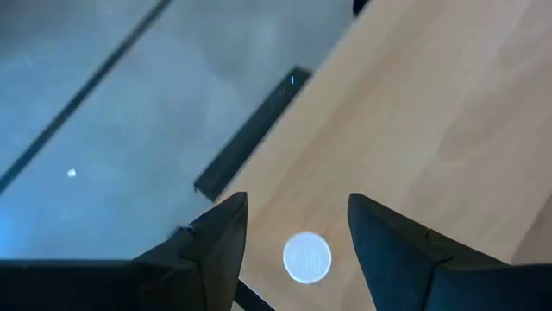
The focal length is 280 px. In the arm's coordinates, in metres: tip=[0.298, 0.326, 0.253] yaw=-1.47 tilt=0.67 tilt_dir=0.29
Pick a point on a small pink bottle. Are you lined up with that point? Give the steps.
Small pink bottle: pixel (307, 257)
Spot straight below the gripper: (314, 226)
Gap right in the picture ≈ -0.002 m
Gap up in the picture ≈ -0.022 m
Picture right, in the arm's axes = (cos(yaw), sin(yaw)) = (cos(-1.47), sin(-1.47)) = (0.101, -0.995)
Picture up, in the arm's axes = (-sin(yaw), cos(yaw)) = (0.995, 0.101)
Move = gap right × picture right + gap up × picture up = -0.002 × (0.101, -0.995) + (-0.022) × (0.995, 0.101) = (-0.022, 0.000) m
Target = tip + move = (0.298, 0.326) + (-0.022, 0.000) = (0.276, 0.326) m
Distance to move = √((-0.022)² + 0.000²) = 0.022 m
Lined up (within 0.02 m)? 0.022 ≥ 0.02, so no
